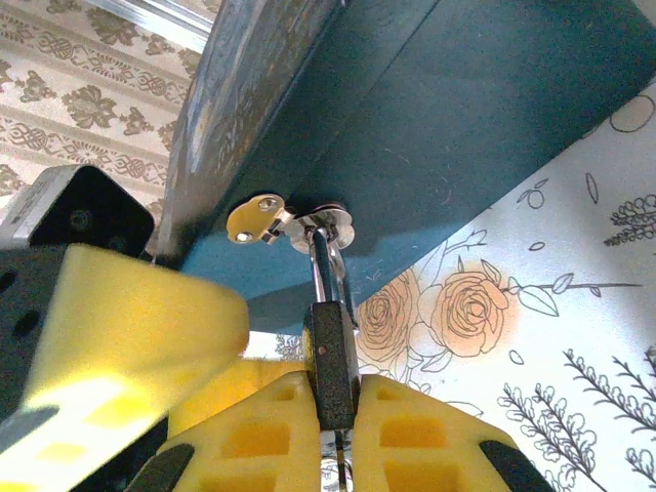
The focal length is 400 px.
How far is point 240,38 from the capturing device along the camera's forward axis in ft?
0.421

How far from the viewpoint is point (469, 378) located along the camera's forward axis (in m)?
0.116

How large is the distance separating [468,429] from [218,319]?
5.4 cm

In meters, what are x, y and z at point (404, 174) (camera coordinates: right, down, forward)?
(0.019, -0.018, 0.102)

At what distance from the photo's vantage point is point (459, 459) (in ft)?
0.192

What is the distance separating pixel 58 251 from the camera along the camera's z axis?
0.082m

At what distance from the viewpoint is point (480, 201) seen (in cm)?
11.9

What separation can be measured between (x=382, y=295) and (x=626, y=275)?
84 mm

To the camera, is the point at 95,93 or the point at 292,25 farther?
the point at 95,93

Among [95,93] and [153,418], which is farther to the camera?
[95,93]

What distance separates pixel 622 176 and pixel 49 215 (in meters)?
0.173

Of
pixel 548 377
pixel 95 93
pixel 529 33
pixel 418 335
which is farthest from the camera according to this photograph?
pixel 95 93

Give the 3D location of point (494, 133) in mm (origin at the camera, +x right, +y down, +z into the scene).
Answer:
(39, -27, 95)

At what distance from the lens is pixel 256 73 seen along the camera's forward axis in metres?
0.098

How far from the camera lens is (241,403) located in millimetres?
77

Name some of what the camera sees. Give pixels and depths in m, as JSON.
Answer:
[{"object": "padlock", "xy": [335, 367], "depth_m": 0.083}, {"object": "silver hasp", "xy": [320, 230], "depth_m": 0.107}, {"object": "blue tin", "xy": [482, 123], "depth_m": 0.092}]

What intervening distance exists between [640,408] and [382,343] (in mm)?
83

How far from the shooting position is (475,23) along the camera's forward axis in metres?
0.070
